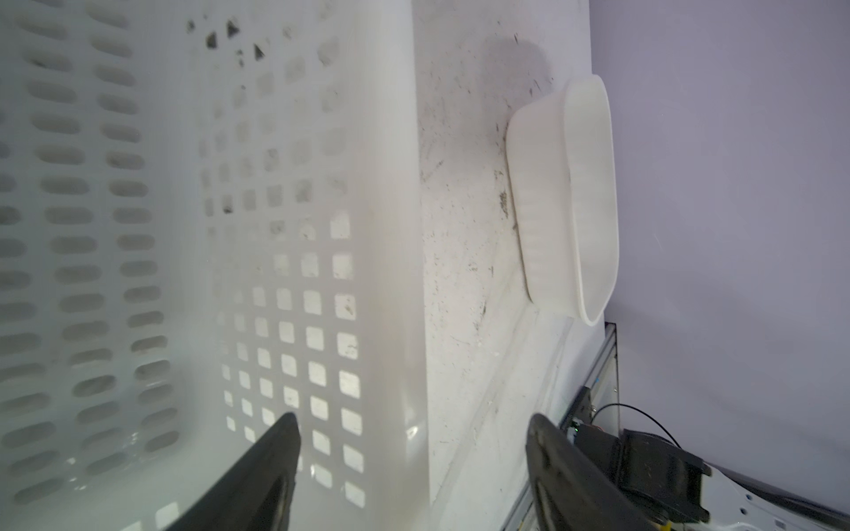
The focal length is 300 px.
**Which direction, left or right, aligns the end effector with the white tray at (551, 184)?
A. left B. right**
B

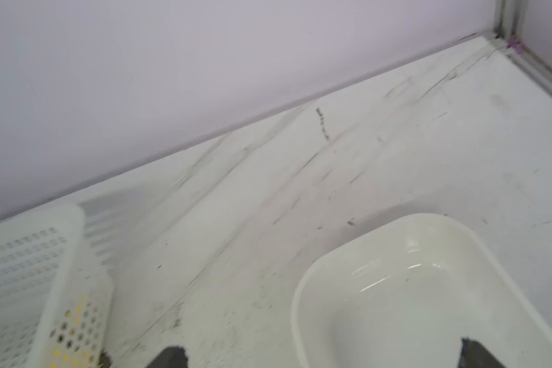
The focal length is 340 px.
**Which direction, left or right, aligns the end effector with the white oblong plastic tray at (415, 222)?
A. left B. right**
B

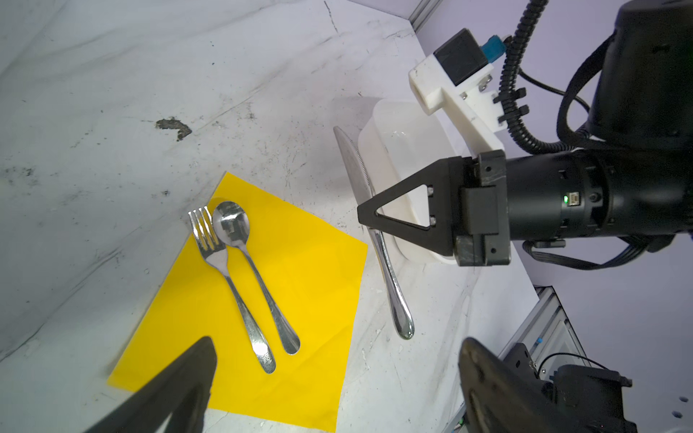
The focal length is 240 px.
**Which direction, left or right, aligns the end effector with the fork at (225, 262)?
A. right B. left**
B

